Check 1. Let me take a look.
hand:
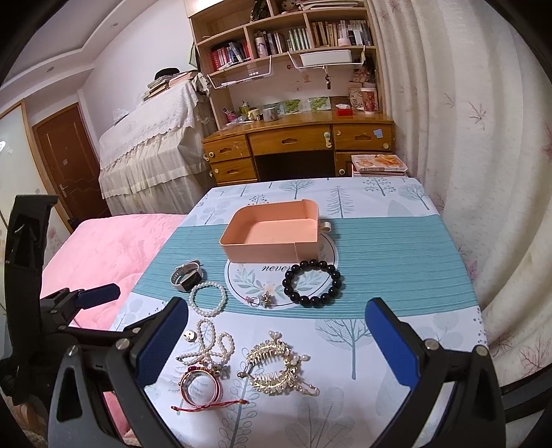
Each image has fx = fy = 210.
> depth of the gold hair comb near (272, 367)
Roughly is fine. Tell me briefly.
The depth is 232 millimetres.
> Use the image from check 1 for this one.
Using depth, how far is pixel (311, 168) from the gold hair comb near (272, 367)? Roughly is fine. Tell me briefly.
Just about 1467 millimetres.
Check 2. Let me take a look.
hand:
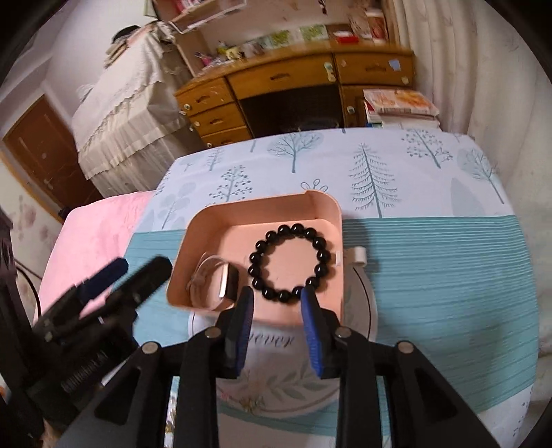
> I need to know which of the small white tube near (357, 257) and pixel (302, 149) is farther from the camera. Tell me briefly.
I'd go with pixel (302, 149).
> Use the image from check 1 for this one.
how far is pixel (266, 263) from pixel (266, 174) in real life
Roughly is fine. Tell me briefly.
That's roughly 1143 millimetres.
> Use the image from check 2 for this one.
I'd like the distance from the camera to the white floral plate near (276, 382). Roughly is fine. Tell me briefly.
Somewhere near 165 millimetres.
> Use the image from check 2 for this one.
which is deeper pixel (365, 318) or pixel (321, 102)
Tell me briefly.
The farther one is pixel (321, 102).
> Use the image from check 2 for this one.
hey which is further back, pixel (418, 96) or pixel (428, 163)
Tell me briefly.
Pixel (418, 96), by depth.
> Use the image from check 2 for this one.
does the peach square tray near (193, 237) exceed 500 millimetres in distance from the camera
no
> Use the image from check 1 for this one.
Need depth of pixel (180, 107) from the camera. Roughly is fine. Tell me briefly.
The depth is 1175 millimetres.
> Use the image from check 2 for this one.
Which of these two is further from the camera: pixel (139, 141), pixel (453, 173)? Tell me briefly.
The more distant is pixel (139, 141).
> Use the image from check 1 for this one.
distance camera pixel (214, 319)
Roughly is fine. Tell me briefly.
305 millimetres, roughly.
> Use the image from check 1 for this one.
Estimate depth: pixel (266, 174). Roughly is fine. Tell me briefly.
1413 millimetres, roughly.
